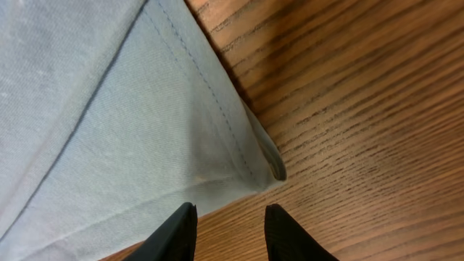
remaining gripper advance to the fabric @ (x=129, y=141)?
About 1.5 inches
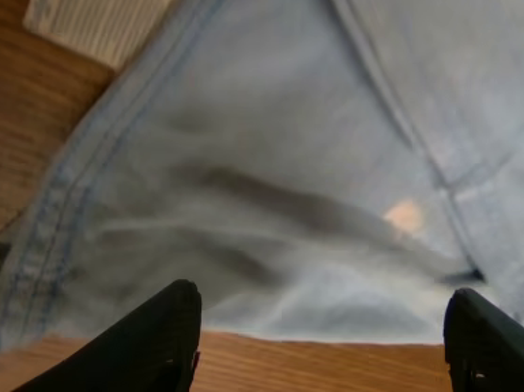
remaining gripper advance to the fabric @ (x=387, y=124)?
About 2.3 inches
